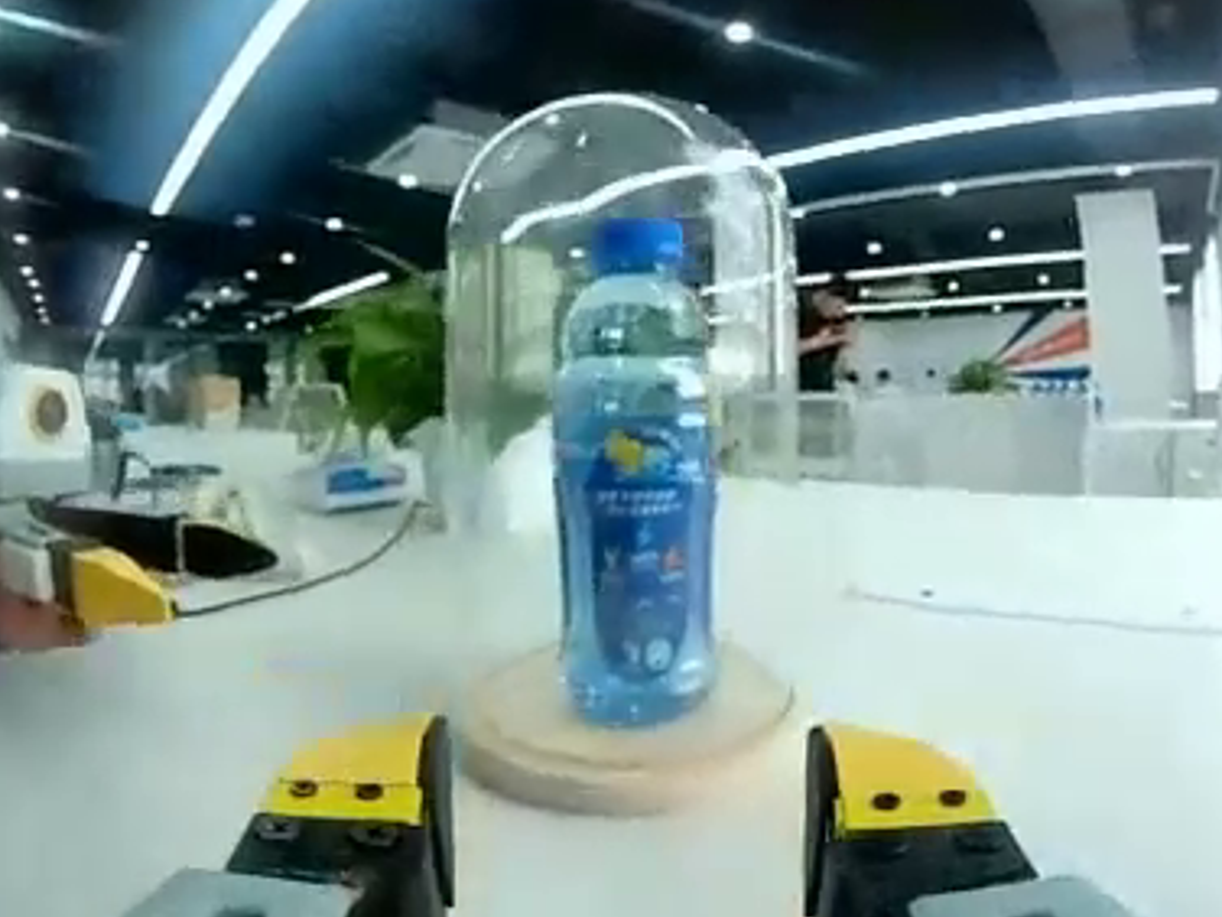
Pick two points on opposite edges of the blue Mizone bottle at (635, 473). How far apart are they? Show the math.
Real size ≈ 6.3 cm
Opposite edges: (554, 473), (716, 473)
Size in pixels = 716 - 554 = 162 px
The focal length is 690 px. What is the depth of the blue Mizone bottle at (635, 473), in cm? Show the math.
Distance from the camera = focal length * real size / size in pixels = 690 * 6.3 / 162 = 26.8 cm
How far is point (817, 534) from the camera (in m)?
0.739
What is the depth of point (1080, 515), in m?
0.726
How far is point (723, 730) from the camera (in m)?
0.253
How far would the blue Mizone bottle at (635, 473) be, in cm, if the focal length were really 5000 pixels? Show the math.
Distance from the camera = focal length * real size / size in pixels = 5000 * 6.3 / 162 = 194.4 cm
